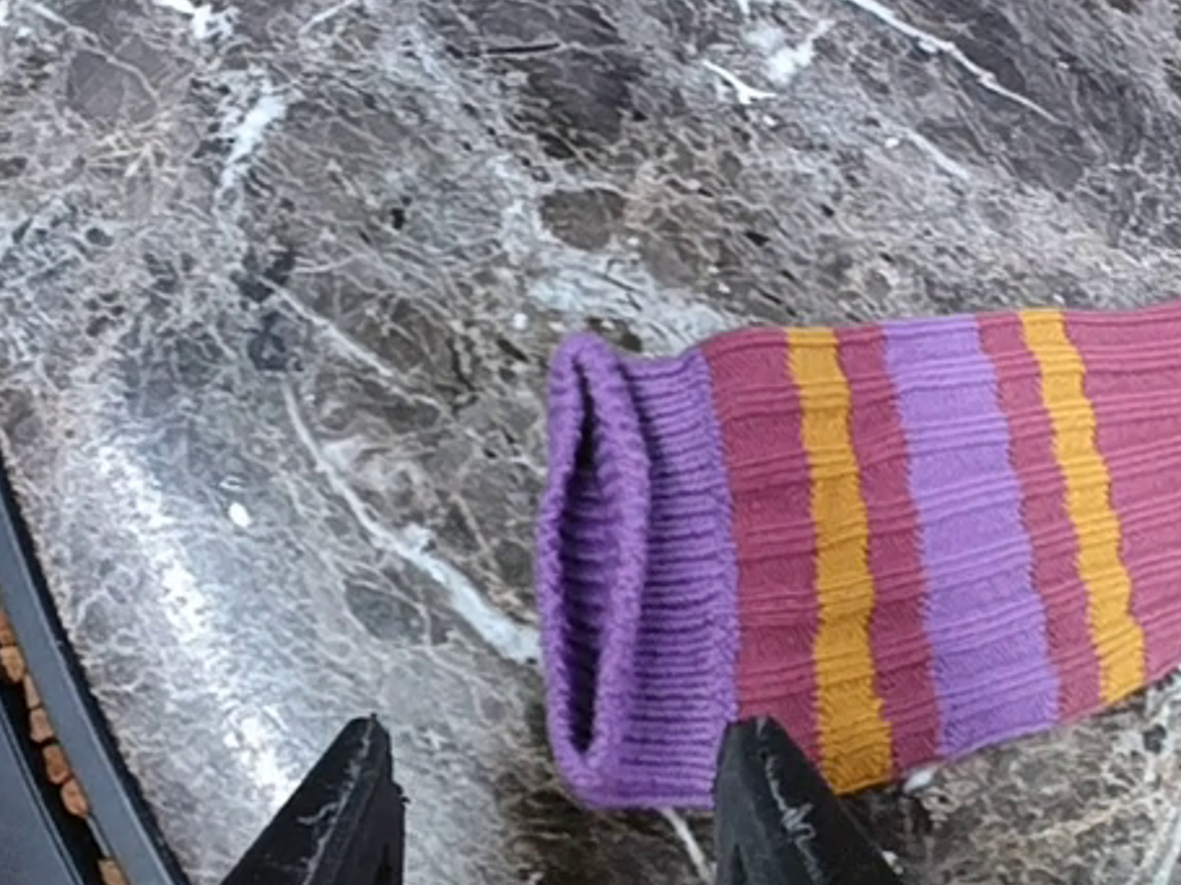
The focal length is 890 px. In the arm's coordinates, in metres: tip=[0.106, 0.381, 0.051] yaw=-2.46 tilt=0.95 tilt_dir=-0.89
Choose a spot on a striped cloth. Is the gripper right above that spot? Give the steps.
Striped cloth: pixel (920, 543)
Where the gripper would land: (560, 764)
Offset right in the picture ≈ 0.062 m
Offset up in the picture ≈ 0.033 m
Picture right, in the arm's axes = (cos(yaw), sin(yaw)) = (cos(-2.46), sin(-2.46)) = (-0.777, -0.630)
Picture up, in the arm's axes = (-sin(yaw), cos(yaw)) = (0.630, -0.777)
Move = offset right × picture right + offset up × picture up = 0.062 × (-0.777, -0.630) + 0.033 × (0.630, -0.777) = (-0.027, -0.065) m
Goal = tip + move = (0.106, 0.381) + (-0.027, -0.065) = (0.079, 0.316) m
Distance to move = √((-0.027)² + (-0.065)²) = 0.070 m
Lined up (within 0.02 m)? 0.070 ≥ 0.02, so no
